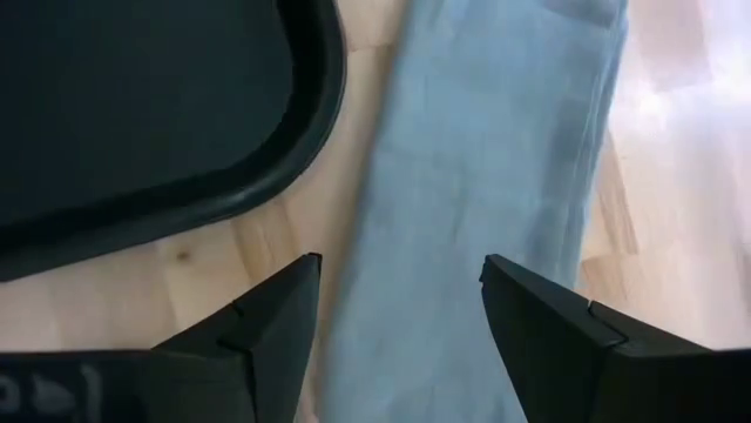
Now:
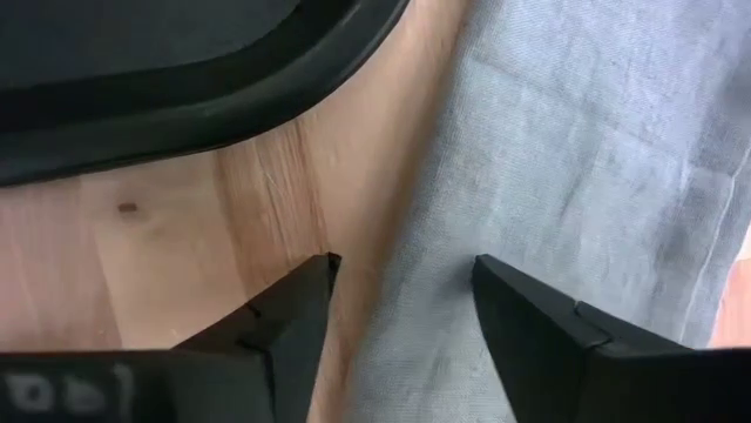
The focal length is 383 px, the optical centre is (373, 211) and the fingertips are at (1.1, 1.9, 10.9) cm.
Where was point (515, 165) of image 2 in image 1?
[420, 212]
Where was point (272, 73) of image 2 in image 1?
[264, 175]
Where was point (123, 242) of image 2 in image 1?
[181, 275]
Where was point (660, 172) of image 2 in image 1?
[518, 204]
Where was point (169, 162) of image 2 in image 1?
[206, 228]
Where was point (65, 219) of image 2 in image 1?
[146, 265]
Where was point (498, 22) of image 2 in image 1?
[392, 128]
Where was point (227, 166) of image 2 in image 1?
[240, 227]
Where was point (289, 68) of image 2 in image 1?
[273, 172]
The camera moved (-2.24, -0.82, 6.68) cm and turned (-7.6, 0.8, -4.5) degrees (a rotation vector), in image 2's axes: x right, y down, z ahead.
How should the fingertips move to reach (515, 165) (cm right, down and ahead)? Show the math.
In image 1: (420, 212)
Lens distortion: small
Without the rotation = (420, 212) rotated by (7.6, -0.8, 4.5) degrees = (417, 165)
Shift in x = 417 - 515 = -98 px
Pixels from centre = 417 - 373 = 44 px
Depth = (focal length × move right - pixels from centre × move ahead) / shift = (383 × (-2.24) - 44 × 6.68) / (-98) = (-857.92 - 293.92) / (-98) = -1151.84 / (-98) = 11.8 cm
Right of the camera = (x - centre x) × depth / focal length = (515 - 373) × 11.8 / 383 = 4.4 cm
Down from the camera = (y - centre y) × depth / focal length = (165 - 211) × 11.8 / 383 = -1.4 cm
Offset = (right, down, depth) - fingertips = (4.4, -1.4, 11.8) - (1.1, 1.9, 10.9) = (3.3, -3.3, 0.9) cm
Between the fingers? no
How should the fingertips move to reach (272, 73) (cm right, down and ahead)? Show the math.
In image 1: (264, 175)
Lens distortion: small
Without the rotation = (264, 175) rotated by (7.6, -0.8, 4.5) degrees = (261, 114)
Shift in y = 114 - 73 = 41 px
Pixels from centre = 114 - 211 = -97 px
Depth = (focal length × move down - pixels from centre × move ahead) / shift = (383 × (-0.82) - (-97) × 6.68) / 41 = (-314.06 - (-647.96)) / 41 = 333.9 / 41 = 8.1 cm
Right of the camera = (x - centre x) × depth / focal length = (272 - 373) × 8.1 / 383 = -2.1 cm
Down from the camera = (y - centre y) × depth / focal length = (73 - 211) × 8.1 / 383 = -2.9 cm
Offset = (right, down, depth) - fingertips = (-2.1, -2.9, 8.1) - (1.1, 1.9, 10.9) = (-3.2, -4.8, -2.8) cm
Between the fingers? no
